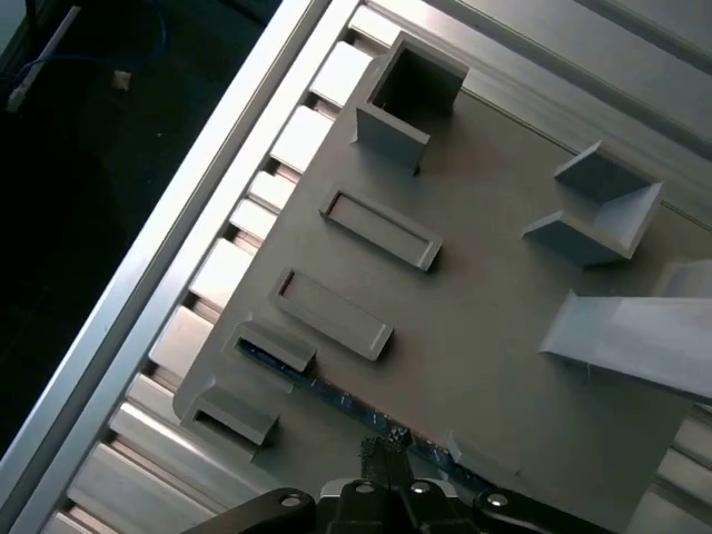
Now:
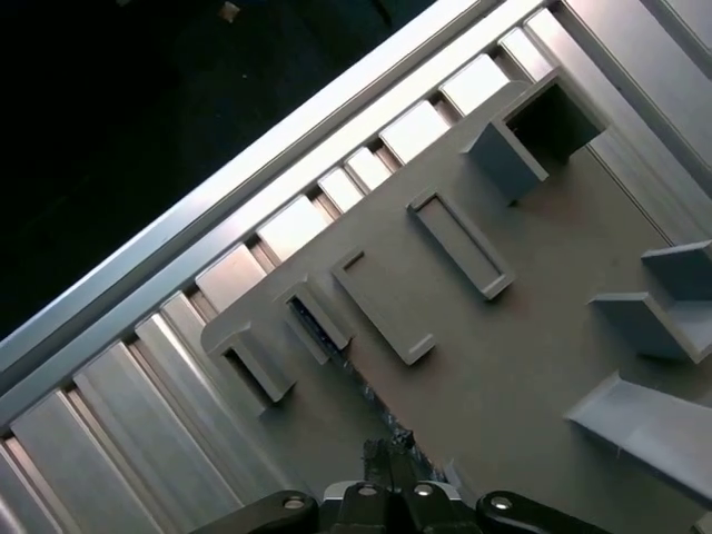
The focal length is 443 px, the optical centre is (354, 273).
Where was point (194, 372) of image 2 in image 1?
[181, 443]
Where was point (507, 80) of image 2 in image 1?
[371, 58]
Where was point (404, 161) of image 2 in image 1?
[302, 170]
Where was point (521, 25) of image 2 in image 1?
[364, 2]
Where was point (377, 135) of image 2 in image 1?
[269, 155]
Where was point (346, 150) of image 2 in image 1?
[245, 181]
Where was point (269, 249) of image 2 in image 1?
[208, 301]
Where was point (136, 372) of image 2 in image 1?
[126, 465]
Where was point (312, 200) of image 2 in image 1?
[231, 240]
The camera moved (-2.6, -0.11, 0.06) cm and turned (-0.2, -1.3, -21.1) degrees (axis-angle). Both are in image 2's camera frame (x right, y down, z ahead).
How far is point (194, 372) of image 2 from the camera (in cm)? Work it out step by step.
In image 1: (181, 443)
Lens distortion: small
With the camera's turn undone = (181, 443) rotated by (0.2, 1.3, 21.1) degrees = (144, 369)
Parallax in x = 144 - 194 = -50 px
Pixels from centre = 144 - 354 = -210 px
Depth = (focal length × move right - pixels from centre × move ahead) / parallax = (443 × (-2.6) - (-210) × 0.06) / (-50) = (-1151.8 - (-12.6)) / (-50) = -1139.2 / (-50) = 22.8 cm
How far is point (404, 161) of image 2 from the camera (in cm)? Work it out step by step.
In image 1: (302, 170)
Lens distortion: small
With the camera's turn undone = (302, 170) rotated by (0.2, 1.3, 21.1) degrees = (353, 159)
Parallax in x = 353 - 404 = -51 px
Pixels from centre = 353 - 354 = -1 px
Depth = (focal length × move right - pixels from centre × move ahead) / parallax = (443 × (-2.6) - (-1) × 0.06) / (-51) = (-1151.8 - (-0.06)) / (-51) = -1151.74 / (-51) = 22.6 cm
